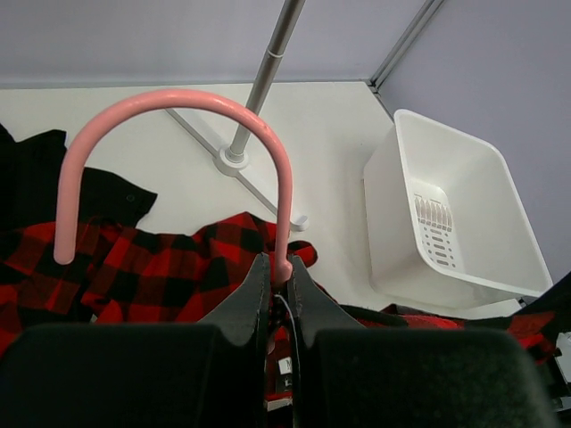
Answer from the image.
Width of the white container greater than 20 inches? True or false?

False

